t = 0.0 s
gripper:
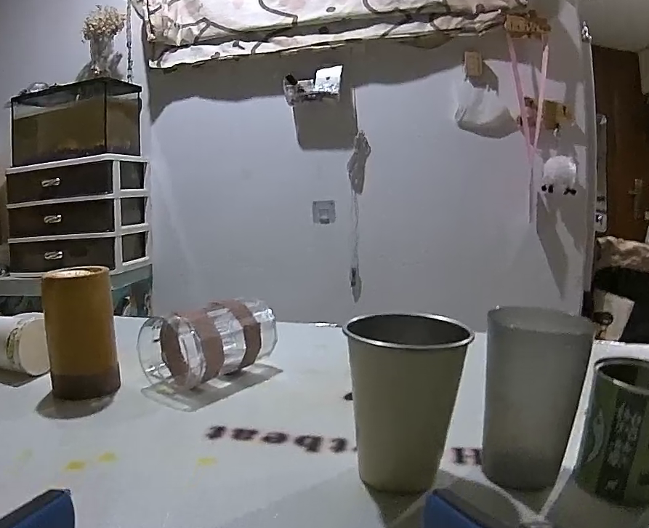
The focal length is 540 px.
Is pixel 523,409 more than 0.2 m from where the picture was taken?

Yes

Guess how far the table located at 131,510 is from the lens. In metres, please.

Looks like 0.29 m.

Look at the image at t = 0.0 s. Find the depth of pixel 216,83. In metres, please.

Estimated at 1.33 m.

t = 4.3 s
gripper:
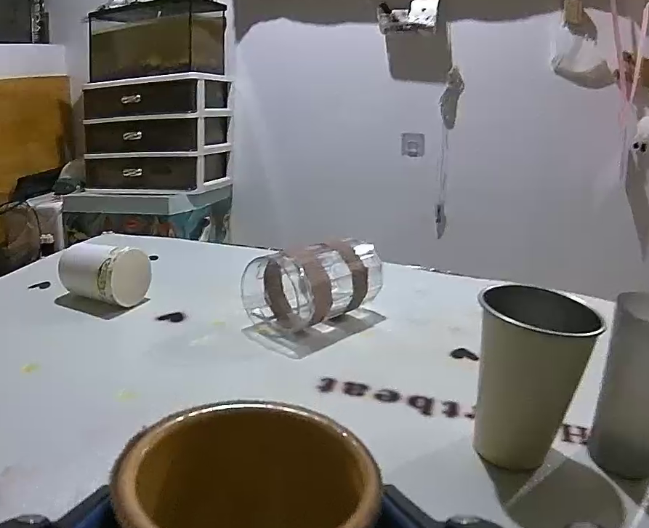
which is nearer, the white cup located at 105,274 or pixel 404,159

Pretty sure it's the white cup located at 105,274.

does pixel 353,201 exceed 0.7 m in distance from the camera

Yes

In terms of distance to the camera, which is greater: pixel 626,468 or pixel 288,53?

Probably pixel 288,53.

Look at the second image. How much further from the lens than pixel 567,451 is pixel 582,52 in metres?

Estimated 0.74 m.

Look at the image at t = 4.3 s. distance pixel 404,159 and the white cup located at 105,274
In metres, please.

It's about 0.91 m.

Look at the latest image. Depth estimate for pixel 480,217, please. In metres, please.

About 1.27 m from the camera.

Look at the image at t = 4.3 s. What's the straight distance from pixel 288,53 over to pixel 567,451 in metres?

That's roughly 1.19 m.

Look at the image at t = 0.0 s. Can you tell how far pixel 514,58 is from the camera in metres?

Estimated at 1.18 m.

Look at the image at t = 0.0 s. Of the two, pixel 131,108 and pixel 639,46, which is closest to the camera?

That's pixel 131,108.

